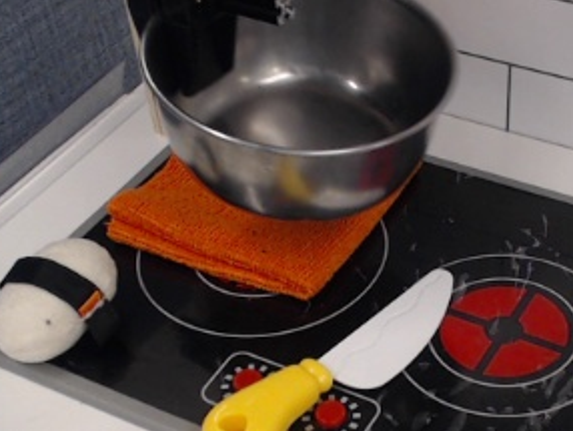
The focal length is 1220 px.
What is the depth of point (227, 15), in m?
0.485
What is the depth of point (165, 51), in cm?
48.9
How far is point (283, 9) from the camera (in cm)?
45.4
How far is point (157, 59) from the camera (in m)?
0.488
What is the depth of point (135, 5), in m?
0.475
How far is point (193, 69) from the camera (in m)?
0.480
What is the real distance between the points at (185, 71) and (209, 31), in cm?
1.8
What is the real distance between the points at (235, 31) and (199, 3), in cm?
3.0
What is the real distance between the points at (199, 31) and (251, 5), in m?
0.025
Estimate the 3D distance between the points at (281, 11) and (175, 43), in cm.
6.1
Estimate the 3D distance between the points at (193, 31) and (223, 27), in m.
0.026
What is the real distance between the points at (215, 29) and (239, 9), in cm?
3.0
